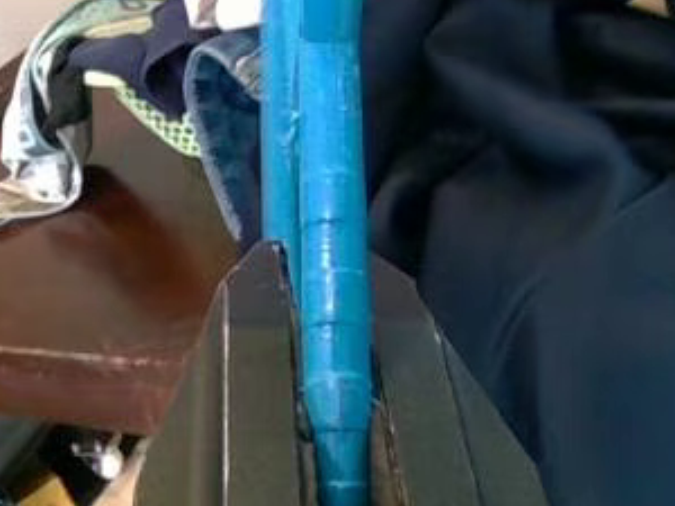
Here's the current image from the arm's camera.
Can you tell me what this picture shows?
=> The picture shows dark gripper jaws around a bright blue, tube-like object, with dark navy fabric and a reddish-brown surface with cloth items behind it.
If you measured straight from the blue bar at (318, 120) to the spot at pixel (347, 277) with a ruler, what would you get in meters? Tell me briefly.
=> Roughly 0.016 m in a straight line.
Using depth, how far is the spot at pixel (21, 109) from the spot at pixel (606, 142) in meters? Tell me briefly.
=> roughly 0.402 m
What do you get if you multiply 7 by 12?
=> Multiplying 7 by 12 gives 84.
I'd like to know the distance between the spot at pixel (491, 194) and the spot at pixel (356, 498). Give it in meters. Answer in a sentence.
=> That's roughly 0.198 m.
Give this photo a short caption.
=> Blue tube between dark gripper jaws
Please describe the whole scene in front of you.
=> A shiny blue, tube-like object runs down the middle of the view, between two dark, angular gripper jaws. Dark navy fabric fills the right side. On the left is a glossy reddish-brown surface with a jumble of cloth items on it, including denim and patterned fabric.
